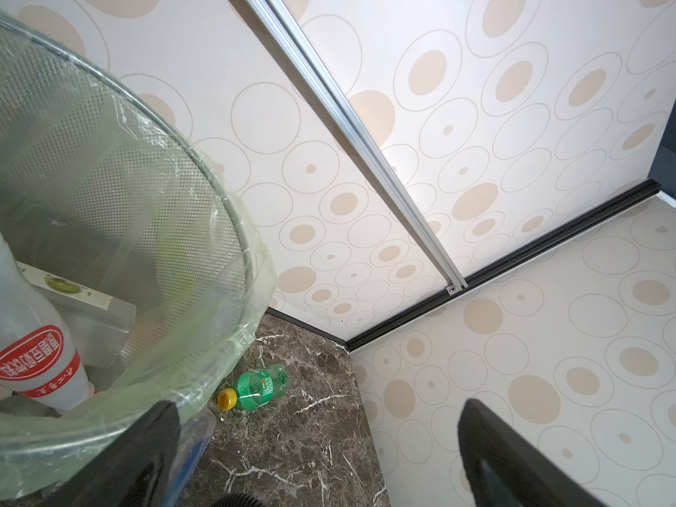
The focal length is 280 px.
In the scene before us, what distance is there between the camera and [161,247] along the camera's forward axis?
299mm

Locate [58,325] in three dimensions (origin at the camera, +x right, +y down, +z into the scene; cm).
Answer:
(-22.6, 5.4, 21.1)

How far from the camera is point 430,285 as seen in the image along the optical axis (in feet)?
3.043

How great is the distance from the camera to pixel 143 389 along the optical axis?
0.499 feet

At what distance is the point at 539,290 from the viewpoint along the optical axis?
84.2 cm

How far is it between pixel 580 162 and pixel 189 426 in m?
0.892

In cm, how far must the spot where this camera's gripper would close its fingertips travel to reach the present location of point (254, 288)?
15.9

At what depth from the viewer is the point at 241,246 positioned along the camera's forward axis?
0.878ft

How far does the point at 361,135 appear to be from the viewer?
1.453ft

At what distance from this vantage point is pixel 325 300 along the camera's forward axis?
2.762 ft

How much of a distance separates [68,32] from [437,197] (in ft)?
2.063

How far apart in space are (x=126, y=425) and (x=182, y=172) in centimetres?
22.4

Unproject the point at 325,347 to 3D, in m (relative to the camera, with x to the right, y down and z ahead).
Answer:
(-0.044, 0.270, 0.867)

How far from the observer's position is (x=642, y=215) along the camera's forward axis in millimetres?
792

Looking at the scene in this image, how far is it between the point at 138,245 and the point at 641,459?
39.00 inches

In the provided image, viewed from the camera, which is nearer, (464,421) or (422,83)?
(464,421)

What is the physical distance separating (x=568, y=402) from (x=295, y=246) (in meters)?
0.737

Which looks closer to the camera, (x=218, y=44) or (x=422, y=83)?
(x=218, y=44)

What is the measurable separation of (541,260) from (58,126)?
1051 millimetres

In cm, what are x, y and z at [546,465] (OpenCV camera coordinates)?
(4.8, 4.6, 7.0)

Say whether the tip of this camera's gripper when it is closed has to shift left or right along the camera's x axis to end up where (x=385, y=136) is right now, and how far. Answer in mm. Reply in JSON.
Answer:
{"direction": "right", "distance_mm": 87}

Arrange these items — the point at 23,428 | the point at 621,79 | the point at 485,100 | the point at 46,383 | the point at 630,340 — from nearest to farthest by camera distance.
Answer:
1. the point at 23,428
2. the point at 46,383
3. the point at 485,100
4. the point at 621,79
5. the point at 630,340

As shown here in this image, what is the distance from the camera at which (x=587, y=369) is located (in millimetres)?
728

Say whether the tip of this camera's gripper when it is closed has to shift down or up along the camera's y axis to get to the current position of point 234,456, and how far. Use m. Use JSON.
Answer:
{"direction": "down", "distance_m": 0.261}

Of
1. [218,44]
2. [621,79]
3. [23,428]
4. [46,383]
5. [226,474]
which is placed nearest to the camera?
[23,428]

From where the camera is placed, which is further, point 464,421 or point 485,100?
point 485,100

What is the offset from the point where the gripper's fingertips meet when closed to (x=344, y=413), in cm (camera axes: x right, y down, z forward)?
(2.1, 36.0, 68.9)
